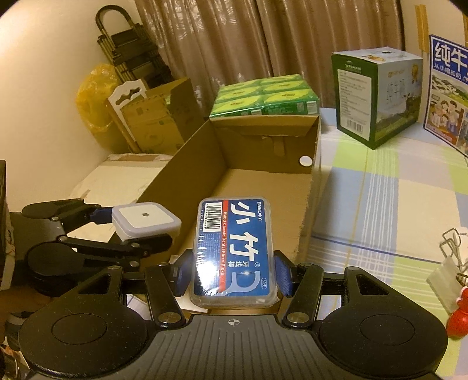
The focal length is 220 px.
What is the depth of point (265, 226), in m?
0.139
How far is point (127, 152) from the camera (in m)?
1.433
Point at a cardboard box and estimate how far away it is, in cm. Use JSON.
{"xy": [377, 83], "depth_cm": 30.4}
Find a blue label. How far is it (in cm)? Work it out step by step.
Pixel: (231, 257)
Edge pixels: (196, 248), (267, 247)
Span in the image = √((267 - 196)² + (248 - 247)²) = 71 px
True span ≈ 4.4 cm
Distance from the camera = focal length × true span / span in the image = 220 × 4.4 / 71 = 13.6 cm
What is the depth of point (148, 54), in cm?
146.0
